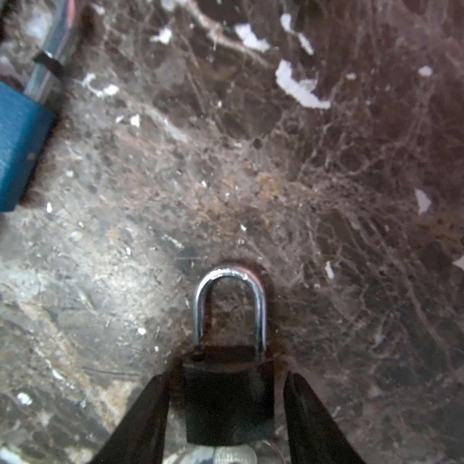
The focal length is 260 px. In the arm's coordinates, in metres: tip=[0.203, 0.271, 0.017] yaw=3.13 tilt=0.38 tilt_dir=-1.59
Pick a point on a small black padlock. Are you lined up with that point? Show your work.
Small black padlock: pixel (228, 395)
Spot straight below the gripper: (221, 389)
Gap right in the image ≈ 0.002 m
Gap up in the image ≈ 0.003 m
Image right, in the arm's axes = (cos(yaw), sin(yaw)) = (cos(3.13), sin(3.13)) = (-1.000, 0.012)
Image up, in the arm's axes = (-sin(yaw), cos(yaw)) = (-0.012, -1.000)
Move = gap right × image right + gap up × image up = 0.002 × (-1.000, 0.012) + 0.003 × (-0.012, -1.000) = (-0.002, -0.003) m
New position = tip + move = (0.203, 0.271) + (-0.002, -0.003) = (0.201, 0.268) m
Distance to move = √((-0.002)² + (-0.003)²) = 0.004 m
Lined up (within 0.02 m)? 0.004 < 0.02, so yes
